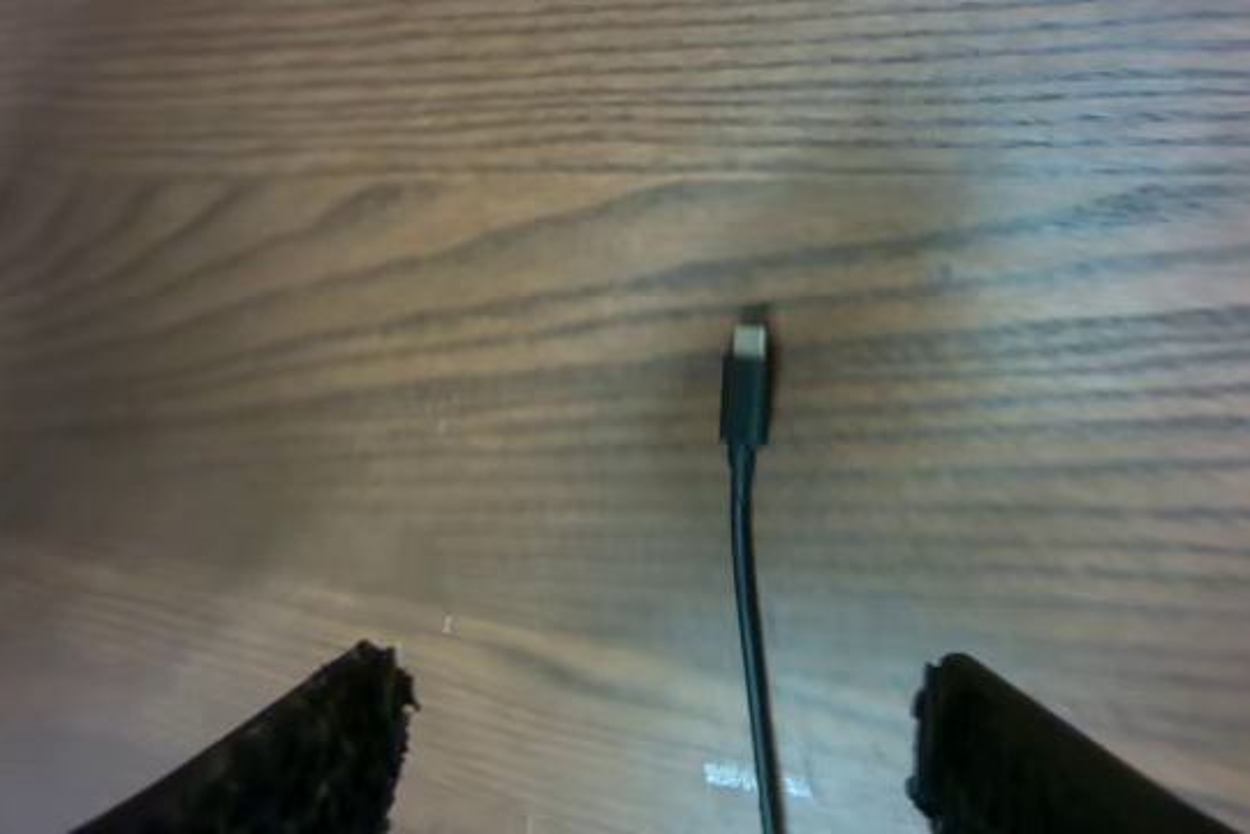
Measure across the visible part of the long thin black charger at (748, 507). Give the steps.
Real size: about 11.8 cm
Edge pixels: (744, 321), (756, 775)
Apparent size = sqrt((756 - 744)^2 + (775 - 321)^2) = 454 px
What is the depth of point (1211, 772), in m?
0.164
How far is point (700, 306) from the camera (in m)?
0.179
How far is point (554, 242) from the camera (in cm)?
18.7
